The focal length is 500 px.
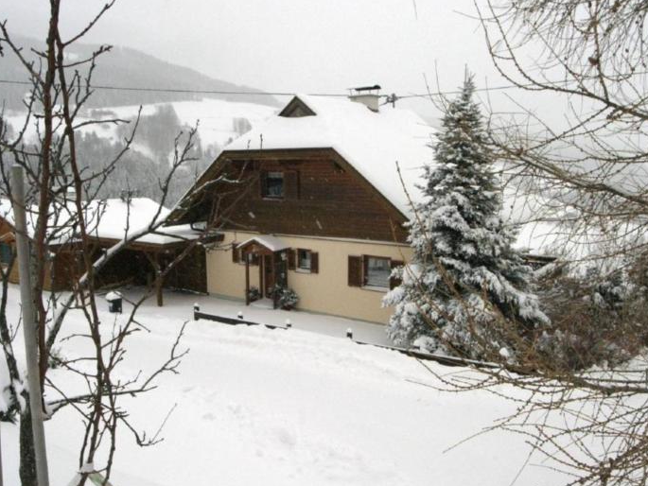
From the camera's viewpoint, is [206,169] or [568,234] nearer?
[568,234]

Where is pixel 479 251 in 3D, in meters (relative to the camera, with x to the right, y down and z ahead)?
(3.60, 0.19, 11.60)

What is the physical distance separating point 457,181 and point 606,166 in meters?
8.77

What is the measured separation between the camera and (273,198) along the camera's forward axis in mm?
16955

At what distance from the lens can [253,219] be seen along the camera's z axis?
17487 millimetres

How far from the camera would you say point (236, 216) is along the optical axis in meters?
17.6

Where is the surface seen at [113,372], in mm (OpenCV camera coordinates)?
(-4230, 2601, 9831)

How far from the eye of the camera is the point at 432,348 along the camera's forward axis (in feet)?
37.6

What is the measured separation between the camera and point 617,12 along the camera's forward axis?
9.91 ft

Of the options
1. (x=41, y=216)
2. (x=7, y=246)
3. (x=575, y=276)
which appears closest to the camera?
(x=41, y=216)

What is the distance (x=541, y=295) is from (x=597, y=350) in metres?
1.20

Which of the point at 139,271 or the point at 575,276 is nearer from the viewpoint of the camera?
the point at 575,276

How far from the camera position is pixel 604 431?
2.67m

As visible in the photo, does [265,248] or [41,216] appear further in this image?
[265,248]

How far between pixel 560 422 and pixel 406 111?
18.7m

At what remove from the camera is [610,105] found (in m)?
2.73

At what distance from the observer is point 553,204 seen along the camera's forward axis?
315 cm

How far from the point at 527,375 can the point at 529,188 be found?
3.72ft

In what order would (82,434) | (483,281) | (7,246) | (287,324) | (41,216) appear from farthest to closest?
(7,246) > (287,324) > (82,434) > (483,281) > (41,216)

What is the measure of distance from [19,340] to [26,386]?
27.5 ft

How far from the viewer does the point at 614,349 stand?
377 centimetres

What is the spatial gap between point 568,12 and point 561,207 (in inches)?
46.9

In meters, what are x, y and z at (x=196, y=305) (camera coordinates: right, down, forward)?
(-3.66, 1.80, 14.09)
